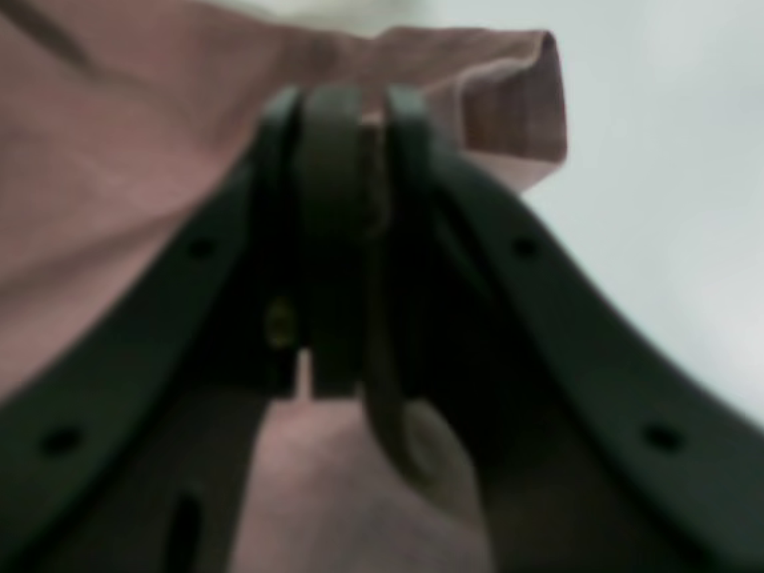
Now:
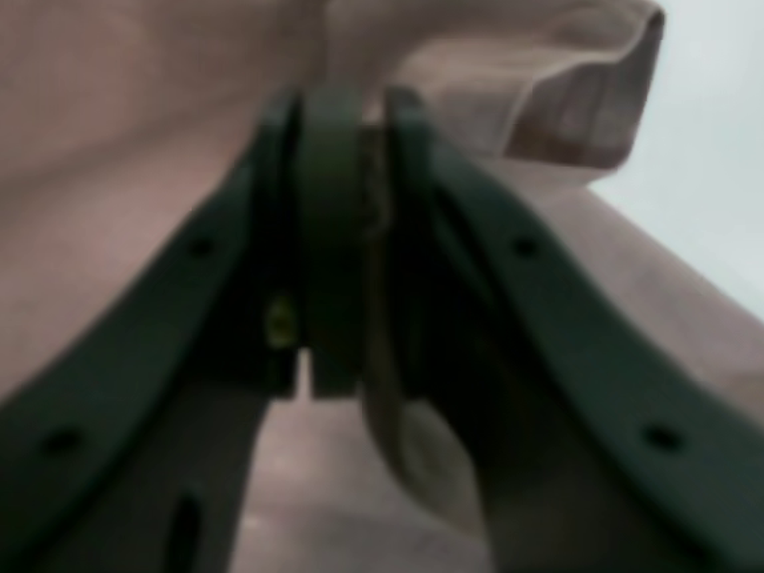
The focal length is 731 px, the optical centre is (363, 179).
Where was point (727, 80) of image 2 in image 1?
[614, 191]
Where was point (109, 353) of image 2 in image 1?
on the gripper
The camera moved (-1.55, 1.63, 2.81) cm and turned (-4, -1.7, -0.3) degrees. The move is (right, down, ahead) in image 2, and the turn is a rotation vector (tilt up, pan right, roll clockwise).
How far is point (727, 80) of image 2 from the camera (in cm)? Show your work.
Match in image 1: (614, 191)
Lens distortion: small
With the camera's turn undone = (614, 191) rotated by (4, 1.7, 0.3) degrees = (639, 141)
Disparity in x = 639 - 727 = -88 px
Pixels from centre = 639 - 363 = 276 px
Depth = (focal length * move right - pixels from centre * move ahead) / disparity = (731 * (-1.55) - 276 * 2.81) / (-88) = (-1133.05 - 775.56) / (-88) = -1908.61 / (-88) = 21.7 cm
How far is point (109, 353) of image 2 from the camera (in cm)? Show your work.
Match in image 1: it moves with the camera, so can't triangulate
Depth by eye ≈ 6.6 cm
